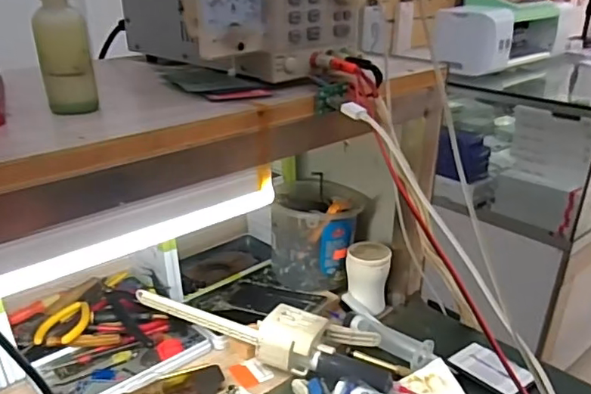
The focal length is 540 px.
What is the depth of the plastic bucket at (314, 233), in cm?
72.7
